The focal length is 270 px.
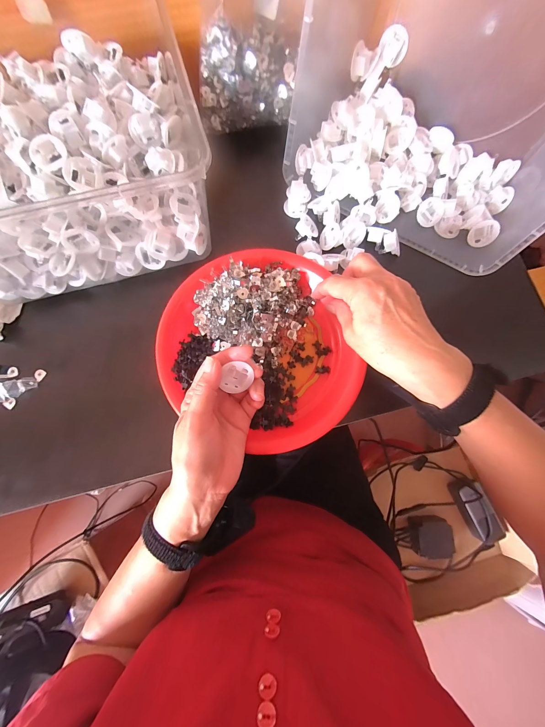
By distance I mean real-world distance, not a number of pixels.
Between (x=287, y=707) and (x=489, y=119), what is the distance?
0.605 meters

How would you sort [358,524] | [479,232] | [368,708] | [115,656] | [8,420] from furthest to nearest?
1. [358,524]
2. [479,232]
3. [8,420]
4. [115,656]
5. [368,708]

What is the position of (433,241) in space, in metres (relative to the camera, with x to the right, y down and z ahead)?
(0.212, -0.161, 0.353)

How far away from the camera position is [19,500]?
286 mm

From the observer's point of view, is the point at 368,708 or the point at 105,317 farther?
the point at 105,317

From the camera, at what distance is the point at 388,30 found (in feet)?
1.005

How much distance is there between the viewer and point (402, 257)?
1.175ft

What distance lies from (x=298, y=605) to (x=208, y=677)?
8.9 centimetres

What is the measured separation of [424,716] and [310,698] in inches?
2.83

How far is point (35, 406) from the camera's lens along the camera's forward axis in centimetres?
31.0

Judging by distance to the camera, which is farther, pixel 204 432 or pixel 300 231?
pixel 300 231

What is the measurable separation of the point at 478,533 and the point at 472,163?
734mm

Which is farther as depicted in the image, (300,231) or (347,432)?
(347,432)

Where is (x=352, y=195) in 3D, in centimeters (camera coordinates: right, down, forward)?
(10.4, -21.9, 35.1)

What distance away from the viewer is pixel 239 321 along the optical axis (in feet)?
0.990

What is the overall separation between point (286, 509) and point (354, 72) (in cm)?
57.7

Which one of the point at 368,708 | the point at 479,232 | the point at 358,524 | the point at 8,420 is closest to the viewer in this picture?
the point at 368,708

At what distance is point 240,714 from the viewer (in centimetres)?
17.6

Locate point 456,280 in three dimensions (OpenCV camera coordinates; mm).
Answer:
(247, -111, 359)

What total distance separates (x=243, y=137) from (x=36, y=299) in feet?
1.182

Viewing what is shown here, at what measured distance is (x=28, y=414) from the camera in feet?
1.012

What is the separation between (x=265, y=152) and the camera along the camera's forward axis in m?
0.415

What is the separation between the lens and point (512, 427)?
19.7cm
